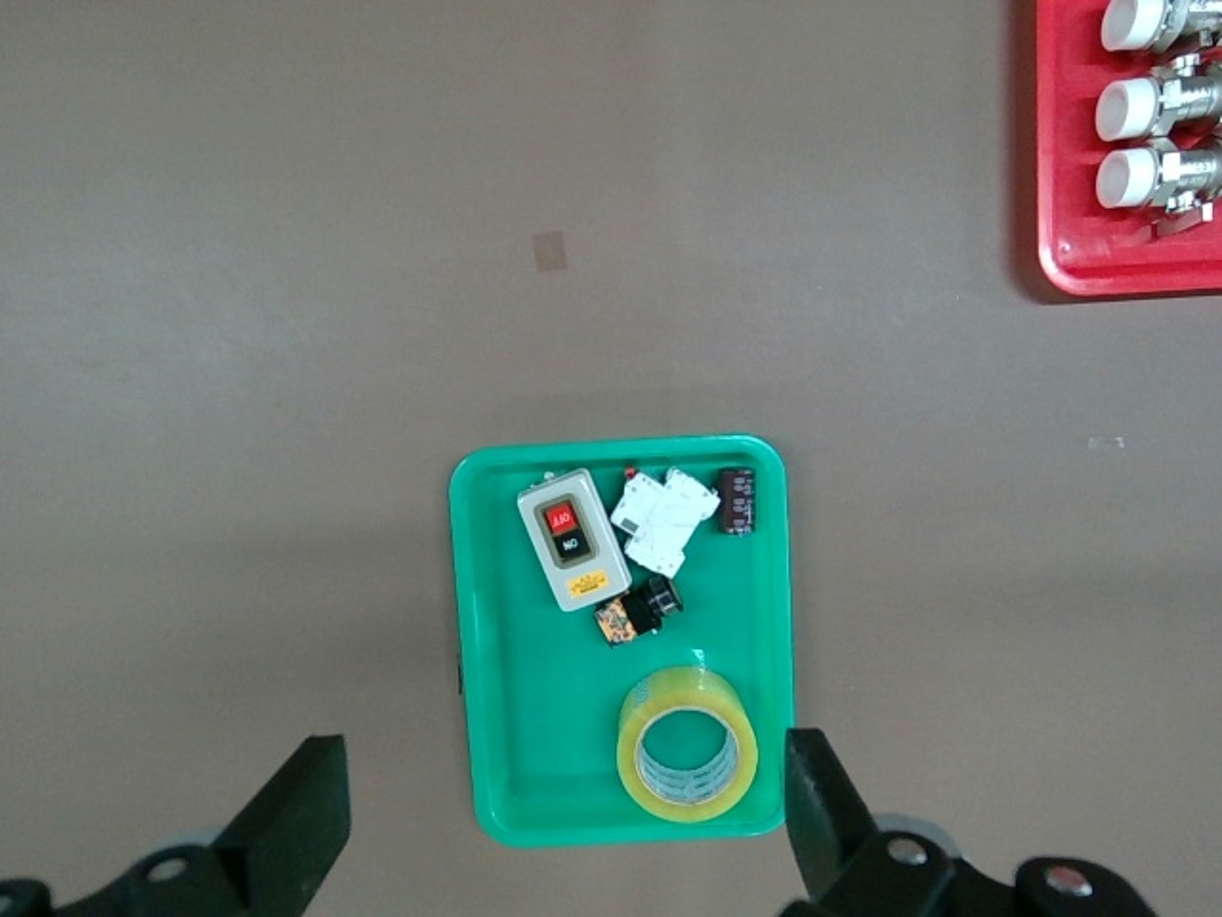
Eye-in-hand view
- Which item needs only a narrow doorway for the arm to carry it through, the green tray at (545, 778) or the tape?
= the tape
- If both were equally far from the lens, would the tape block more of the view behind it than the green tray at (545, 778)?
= no
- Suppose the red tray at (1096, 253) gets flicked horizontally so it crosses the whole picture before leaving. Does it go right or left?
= left
